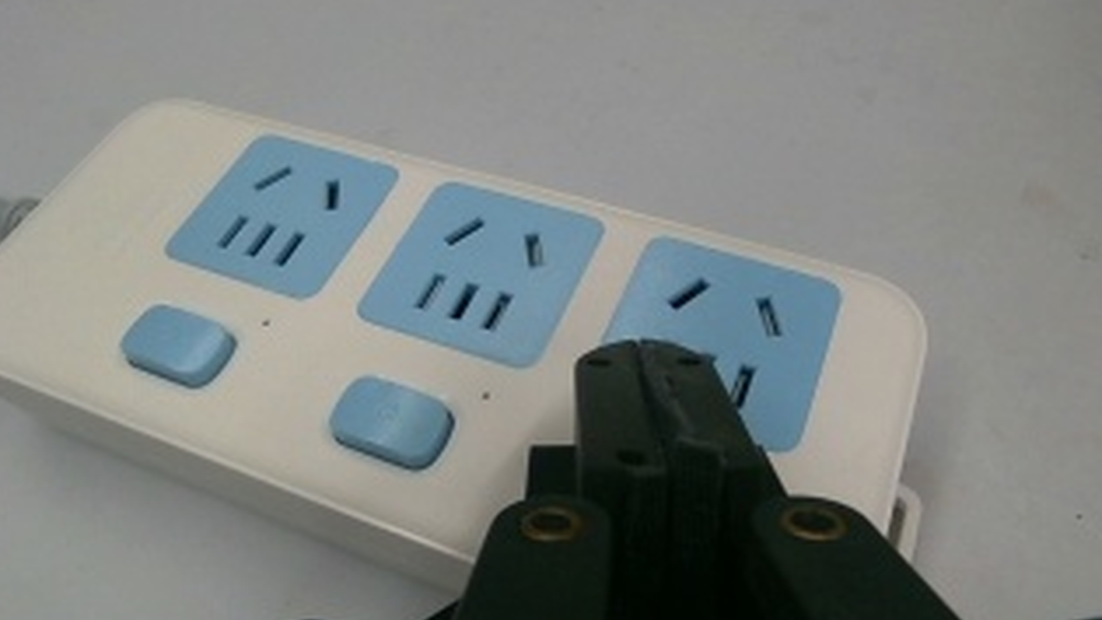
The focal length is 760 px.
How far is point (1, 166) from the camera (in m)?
0.20
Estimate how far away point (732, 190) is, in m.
0.17
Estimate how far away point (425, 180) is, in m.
0.14
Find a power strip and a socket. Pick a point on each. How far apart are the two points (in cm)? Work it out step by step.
Power strip: pixel (292, 306), depth ≈ 13.2 cm
Socket: pixel (746, 310), depth ≈ 12.5 cm
Offset in the image plane ≈ 7.8 cm
Depth offset = 13.2 − 12.5 = 0.7 cm
Total distance = √(offset in the image plane² + depth offset²) = √(7.8² + 0.7²) = 7.8 cm
